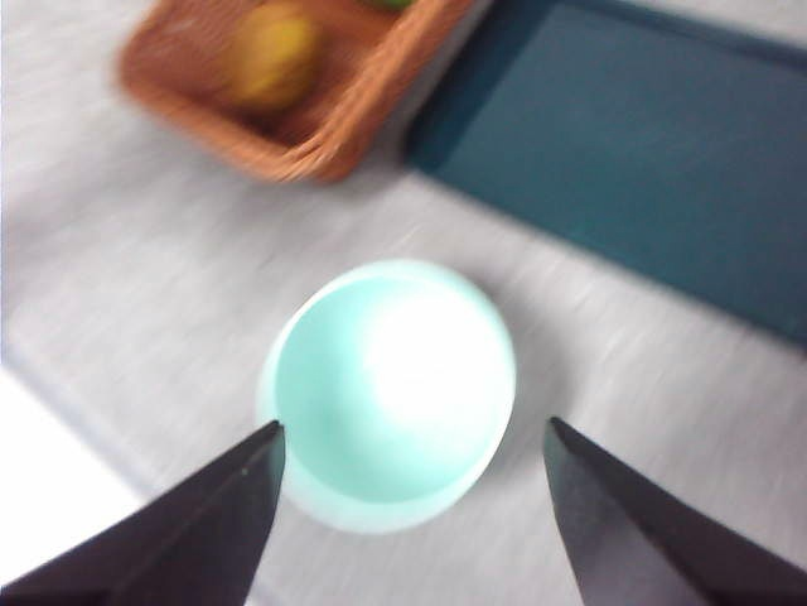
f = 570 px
gripper close to the basket at pixel (330, 136): should it move right or left to back off?
right
Seen from the wrist camera, is moving the tray at pixel (631, 140) toward the golden fruit a move to the right or to the left?
left
State whether the gripper appears to the left or right of the bowl at pixel (387, 393) in the photo.
right
From the basket at pixel (330, 136), which vertical direction in the image leads to the bowl at pixel (387, 393)? Say up or down.
down
Tell me whether the golden fruit needs to go down or up in the image to reach the bowl at pixel (387, 393).
down
